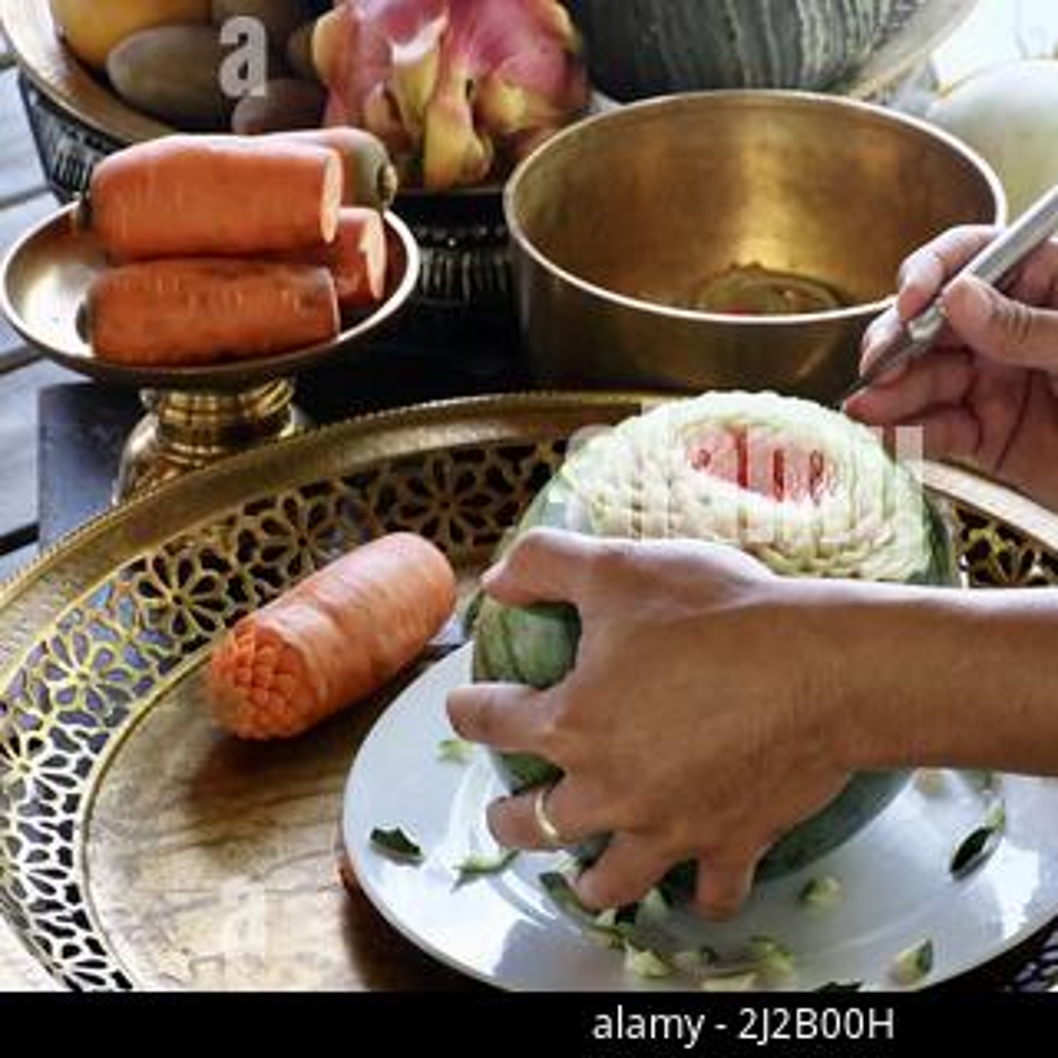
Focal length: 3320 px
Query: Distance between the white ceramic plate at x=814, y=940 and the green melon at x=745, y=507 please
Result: 0.16 m
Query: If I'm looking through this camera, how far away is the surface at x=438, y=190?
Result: 1.48 m
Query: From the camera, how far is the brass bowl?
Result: 1.53 m
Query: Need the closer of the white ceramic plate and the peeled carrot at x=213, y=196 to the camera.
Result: The white ceramic plate
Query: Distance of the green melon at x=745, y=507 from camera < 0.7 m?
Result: No
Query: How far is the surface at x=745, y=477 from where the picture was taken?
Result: 1.22 m
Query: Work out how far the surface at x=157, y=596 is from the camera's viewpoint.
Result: 1.32 m
